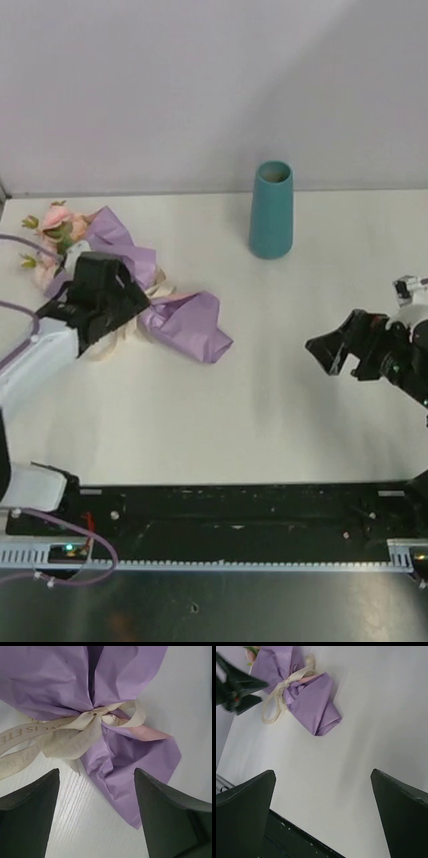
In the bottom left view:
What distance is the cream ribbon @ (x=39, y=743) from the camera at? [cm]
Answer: 22.0 centimetres
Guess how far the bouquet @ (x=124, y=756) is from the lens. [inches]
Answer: 9.2 inches
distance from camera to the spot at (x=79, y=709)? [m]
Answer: 0.185 metres
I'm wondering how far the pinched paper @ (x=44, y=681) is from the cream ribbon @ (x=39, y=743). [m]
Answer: 0.084 metres
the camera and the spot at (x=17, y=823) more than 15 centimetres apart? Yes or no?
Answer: No
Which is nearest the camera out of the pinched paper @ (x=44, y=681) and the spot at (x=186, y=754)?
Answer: The pinched paper @ (x=44, y=681)
